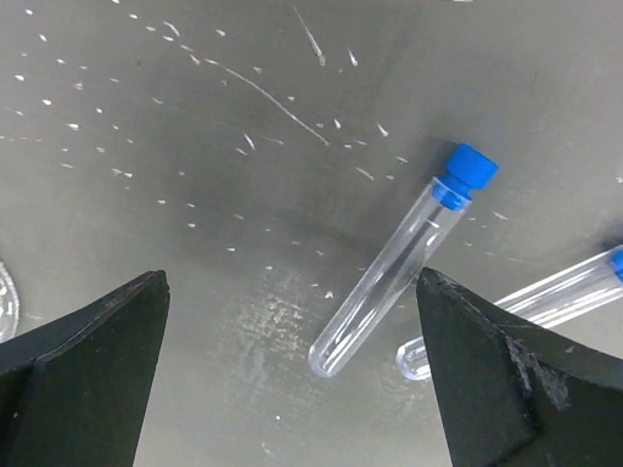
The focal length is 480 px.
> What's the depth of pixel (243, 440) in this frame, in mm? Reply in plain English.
The distance from the camera to pixel (243, 440) is 186 mm.
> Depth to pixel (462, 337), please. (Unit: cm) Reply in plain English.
The distance between the lens and pixel (462, 337) is 11.0 cm.
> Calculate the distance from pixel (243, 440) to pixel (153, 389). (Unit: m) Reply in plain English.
Going straight from pixel (243, 440) to pixel (153, 389) covers 0.040 m.
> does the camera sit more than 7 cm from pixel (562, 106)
Yes.
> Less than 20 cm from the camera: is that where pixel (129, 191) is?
Yes.
